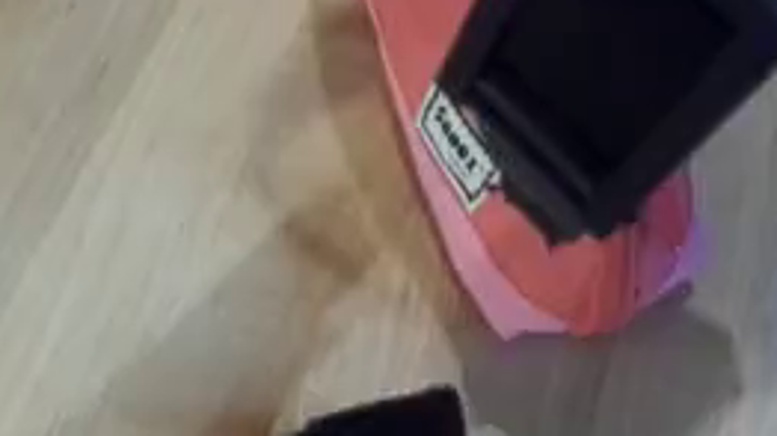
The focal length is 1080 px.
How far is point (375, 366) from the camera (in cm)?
33.1
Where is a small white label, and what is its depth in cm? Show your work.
Position in the image: (452, 146)
Endpoints: (428, 99), (485, 193)
Size in pixels = √((485 - 428)² + (193 - 99)²) = 110 px
Real size ≈ 3.4 cm
Depth = focal length × real size / size in pixels = 1080 × 3.4 / 110 = 33.4 cm
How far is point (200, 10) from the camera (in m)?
0.389
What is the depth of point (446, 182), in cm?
33.0
